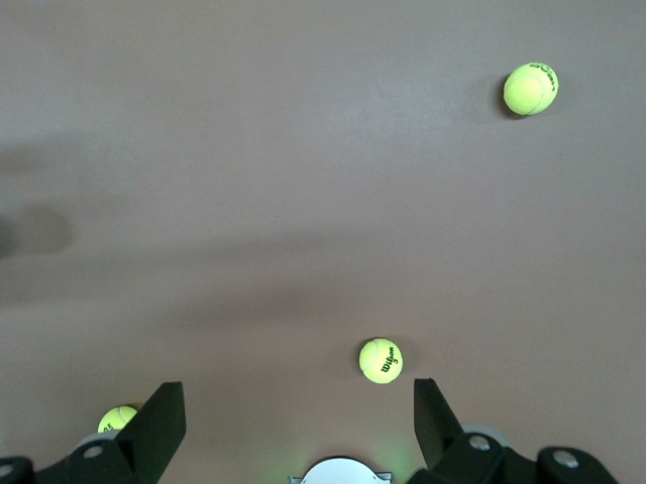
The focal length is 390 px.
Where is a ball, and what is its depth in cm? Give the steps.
Position in the image: (381, 360)
Edge pixels: (381, 338), (381, 383)
Size in pixels = 383 - 338 = 45 px
Real size ~ 6.9 cm
Distance = focal length * real size / size in pixels = 390 * 6.9 / 45 = 59.8 cm
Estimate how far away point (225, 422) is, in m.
0.698
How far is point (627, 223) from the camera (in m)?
0.598
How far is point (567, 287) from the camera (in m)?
0.624
